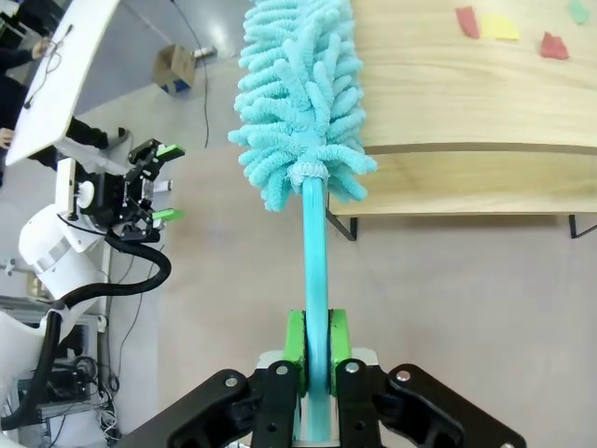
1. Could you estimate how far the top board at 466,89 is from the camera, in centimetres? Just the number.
19.5
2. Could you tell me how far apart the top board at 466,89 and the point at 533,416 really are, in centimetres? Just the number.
48.7
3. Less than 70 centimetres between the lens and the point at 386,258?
Yes.
